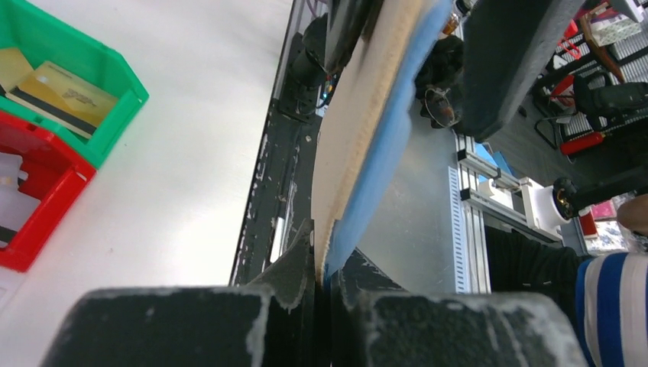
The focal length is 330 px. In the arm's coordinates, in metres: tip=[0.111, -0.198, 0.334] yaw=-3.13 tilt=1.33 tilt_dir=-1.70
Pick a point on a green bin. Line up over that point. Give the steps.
Green bin: at (34, 32)
Where the gripper would land: (189, 291)
Error right in the image ≈ -0.213 m
Error up in the image ≈ 0.256 m
Image right, in the arm's axes = (cos(yaw), sin(yaw)) = (cos(-3.13), sin(-3.13)) = (-1.000, -0.012)
Image up, in the arm's axes = (-sin(yaw), cos(yaw)) = (0.012, -1.000)
Move = error right · image right + error up · image up = -0.213 · (-1.000, -0.012) + 0.256 · (0.012, -1.000) = (0.216, -0.253) m
New position = tip + move = (0.111, -0.198) + (0.216, -0.253) = (0.327, -0.451) m
Distance to move = √(0.216² + (-0.253)²) = 0.333 m
Lined up before the move (within 0.02 m)? 0.333 ≥ 0.02, so no
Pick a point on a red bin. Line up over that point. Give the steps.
Red bin: at (59, 171)
Where the gripper would land: (189, 291)
Error right in the image ≈ -0.158 m
Error up in the image ≈ 0.116 m
Image right, in the arm's axes = (cos(yaw), sin(yaw)) = (cos(-3.13), sin(-3.13)) = (-1.000, -0.012)
Image up, in the arm's axes = (-sin(yaw), cos(yaw)) = (0.012, -1.000)
Move = error right · image right + error up · image up = -0.158 · (-1.000, -0.012) + 0.116 · (0.012, -1.000) = (0.159, -0.114) m
New position = tip + move = (0.111, -0.198) + (0.159, -0.114) = (0.270, -0.312) m
Distance to move = √(0.159² + (-0.114)²) = 0.196 m
Lined up before the move (within 0.02 m)? 0.196 ≥ 0.02, so no
